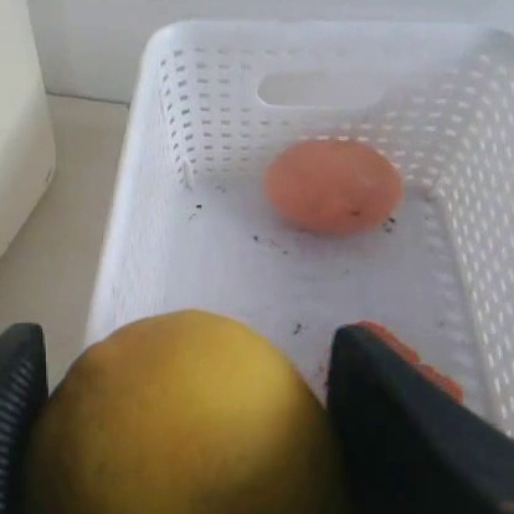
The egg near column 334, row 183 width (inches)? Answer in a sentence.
The estimated width of the egg near column 334, row 183 is 2.4 in.

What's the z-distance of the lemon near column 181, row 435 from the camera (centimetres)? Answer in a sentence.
The lemon near column 181, row 435 appears at a camera distance of 8.3 cm.

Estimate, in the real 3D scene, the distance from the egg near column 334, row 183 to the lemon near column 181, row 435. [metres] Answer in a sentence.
The Euclidean distance from the egg near column 334, row 183 to the lemon near column 181, row 435 measures 0.198 m.

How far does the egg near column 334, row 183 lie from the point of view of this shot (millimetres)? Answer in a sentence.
The camera sees the egg near column 334, row 183 at a depth of 266 mm.

